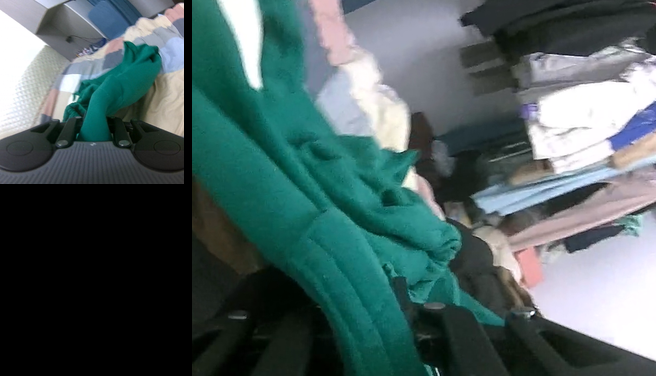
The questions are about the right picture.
Measured in 3D, the distance from point <485, 101> to point <533, 63> is 0.92 m.
Between point <591, 173> and point <537, 264>, the one that lies farther from the camera is point <537, 264>.
The camera depth at point <533, 63> is 1.94 m.
